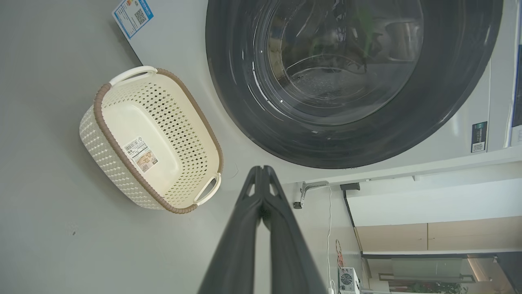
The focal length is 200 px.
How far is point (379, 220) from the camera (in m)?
3.682
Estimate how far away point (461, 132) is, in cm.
36.2
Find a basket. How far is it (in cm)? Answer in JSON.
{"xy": [147, 136], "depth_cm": 50.9}
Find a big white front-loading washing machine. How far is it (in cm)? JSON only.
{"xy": [343, 87], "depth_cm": 41.9}
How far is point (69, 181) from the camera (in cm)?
35.4
